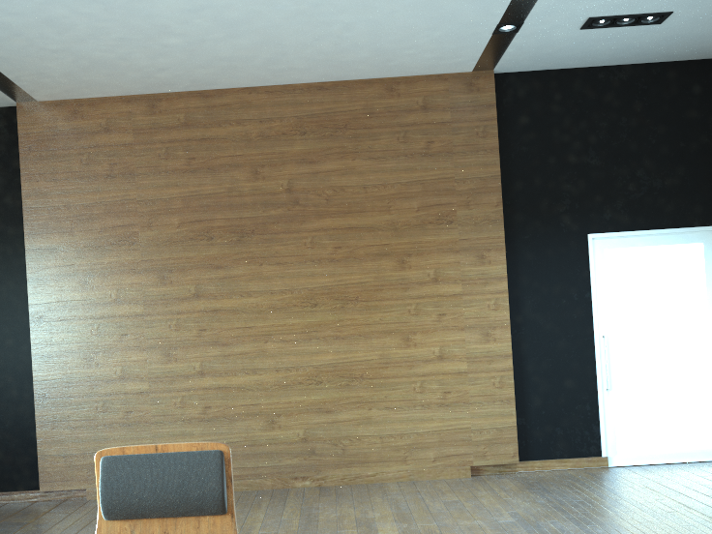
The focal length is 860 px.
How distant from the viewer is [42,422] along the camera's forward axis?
7.72 metres

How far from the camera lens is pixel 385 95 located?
26.4 ft

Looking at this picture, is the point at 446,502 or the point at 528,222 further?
the point at 528,222

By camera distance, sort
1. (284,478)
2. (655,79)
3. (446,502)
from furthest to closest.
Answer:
(655,79) > (284,478) > (446,502)

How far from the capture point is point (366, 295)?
790 cm

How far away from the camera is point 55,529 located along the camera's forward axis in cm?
647

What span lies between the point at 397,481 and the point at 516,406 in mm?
1305

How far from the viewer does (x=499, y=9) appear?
6548 mm

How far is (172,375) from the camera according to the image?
779cm

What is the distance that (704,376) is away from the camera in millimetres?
8068

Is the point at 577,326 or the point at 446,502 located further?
the point at 577,326

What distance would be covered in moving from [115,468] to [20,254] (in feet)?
20.0

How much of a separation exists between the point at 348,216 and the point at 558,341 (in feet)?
7.44

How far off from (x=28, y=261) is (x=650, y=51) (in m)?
5.94

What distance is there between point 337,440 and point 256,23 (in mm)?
3689

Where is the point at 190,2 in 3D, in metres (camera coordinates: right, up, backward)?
(-1.14, 1.80, -5.94)

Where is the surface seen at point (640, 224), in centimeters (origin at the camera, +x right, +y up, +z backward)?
(263, 38, -812)

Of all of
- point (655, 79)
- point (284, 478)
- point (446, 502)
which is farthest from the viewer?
point (655, 79)

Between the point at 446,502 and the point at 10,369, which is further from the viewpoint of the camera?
the point at 10,369

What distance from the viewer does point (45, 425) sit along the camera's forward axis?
25.3 feet

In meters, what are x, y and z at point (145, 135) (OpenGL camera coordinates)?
(-1.95, 1.21, -7.94)

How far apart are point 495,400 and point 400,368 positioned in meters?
0.92

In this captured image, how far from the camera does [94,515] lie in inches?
274
